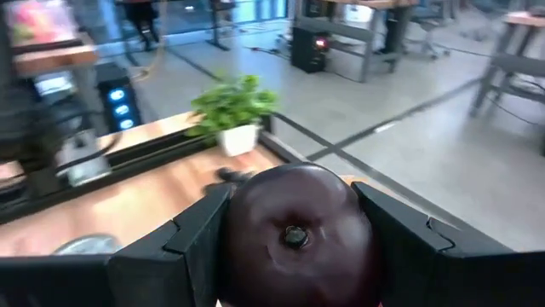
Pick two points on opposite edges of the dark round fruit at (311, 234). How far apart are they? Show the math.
Physical span ≈ 4.4 cm
Opposite edges: (222, 234), (372, 234)
Span in the image = 372 - 222 = 150 px
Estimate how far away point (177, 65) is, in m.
3.880
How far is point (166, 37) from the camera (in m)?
4.670
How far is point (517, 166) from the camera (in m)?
1.910
